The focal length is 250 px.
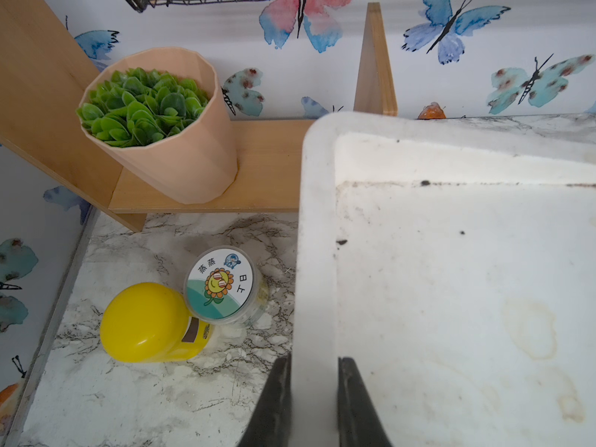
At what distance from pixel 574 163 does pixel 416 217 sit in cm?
9.0

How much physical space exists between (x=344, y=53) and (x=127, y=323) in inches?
17.09

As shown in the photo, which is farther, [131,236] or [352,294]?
[131,236]

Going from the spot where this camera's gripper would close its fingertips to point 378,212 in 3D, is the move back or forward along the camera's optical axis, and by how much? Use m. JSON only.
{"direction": "forward", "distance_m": 0.036}

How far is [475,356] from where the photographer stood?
10.6 centimetres

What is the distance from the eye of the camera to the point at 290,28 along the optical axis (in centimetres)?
35.8

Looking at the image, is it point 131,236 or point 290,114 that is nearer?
point 131,236

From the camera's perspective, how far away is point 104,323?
25.0 centimetres

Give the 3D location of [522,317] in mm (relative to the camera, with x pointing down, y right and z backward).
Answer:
(42, 106, -112)

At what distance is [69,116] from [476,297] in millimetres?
424

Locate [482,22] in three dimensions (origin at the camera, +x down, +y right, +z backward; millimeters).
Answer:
(-268, 263, -345)

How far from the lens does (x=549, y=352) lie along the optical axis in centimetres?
10.8

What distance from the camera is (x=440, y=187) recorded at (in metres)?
0.14

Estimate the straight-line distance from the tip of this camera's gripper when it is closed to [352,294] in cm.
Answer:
3.5

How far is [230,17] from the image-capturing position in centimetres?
34.5

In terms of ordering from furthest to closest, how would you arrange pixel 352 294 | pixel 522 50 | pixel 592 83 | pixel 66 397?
pixel 592 83
pixel 522 50
pixel 66 397
pixel 352 294

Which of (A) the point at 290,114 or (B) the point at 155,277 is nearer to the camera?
(B) the point at 155,277

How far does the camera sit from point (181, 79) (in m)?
0.29

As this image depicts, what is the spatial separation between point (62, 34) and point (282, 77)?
267 mm

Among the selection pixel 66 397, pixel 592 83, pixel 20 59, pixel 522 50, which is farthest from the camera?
pixel 592 83

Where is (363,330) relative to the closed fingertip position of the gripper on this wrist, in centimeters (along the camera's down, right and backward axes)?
(-0.8, 2.4, -1.3)

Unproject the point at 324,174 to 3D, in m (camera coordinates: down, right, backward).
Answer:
(-0.020, 0.012, -0.107)

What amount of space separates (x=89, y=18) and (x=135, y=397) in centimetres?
46.3

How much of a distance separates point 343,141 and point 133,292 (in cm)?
25.1

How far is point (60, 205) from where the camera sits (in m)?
0.45

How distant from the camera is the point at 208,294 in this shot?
0.915 feet

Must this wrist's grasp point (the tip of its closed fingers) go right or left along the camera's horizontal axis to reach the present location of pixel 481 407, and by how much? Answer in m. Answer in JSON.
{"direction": "right", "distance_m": 0.071}
